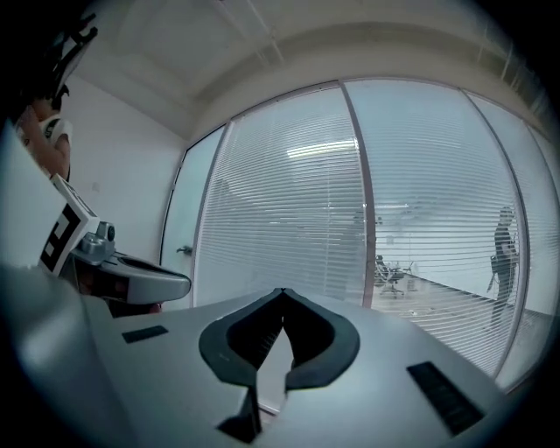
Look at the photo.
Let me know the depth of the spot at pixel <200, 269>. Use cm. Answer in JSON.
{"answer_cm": 80.4}
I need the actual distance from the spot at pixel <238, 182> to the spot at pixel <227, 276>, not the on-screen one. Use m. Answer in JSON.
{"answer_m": 0.578}
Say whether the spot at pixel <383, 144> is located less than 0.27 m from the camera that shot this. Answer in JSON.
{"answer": false}
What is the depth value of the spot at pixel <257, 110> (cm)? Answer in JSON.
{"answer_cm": 94.7}
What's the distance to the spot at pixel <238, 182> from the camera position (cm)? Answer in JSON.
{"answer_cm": 80.5}
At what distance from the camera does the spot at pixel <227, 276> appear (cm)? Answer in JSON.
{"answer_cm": 68.3}
